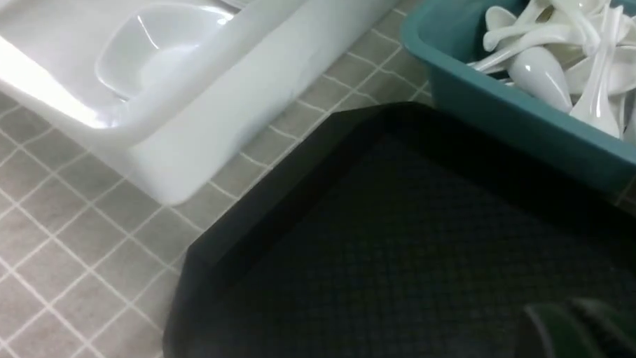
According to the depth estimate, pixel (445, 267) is 48 cm from the camera.
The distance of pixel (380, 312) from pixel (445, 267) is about 6 cm.
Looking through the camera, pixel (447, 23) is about 54 cm away.
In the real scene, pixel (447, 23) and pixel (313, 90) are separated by 14 cm, point to point.
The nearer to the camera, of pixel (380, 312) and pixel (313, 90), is pixel (380, 312).
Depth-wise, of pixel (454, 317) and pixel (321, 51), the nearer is pixel (454, 317).
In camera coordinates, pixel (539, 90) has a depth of 53 cm.
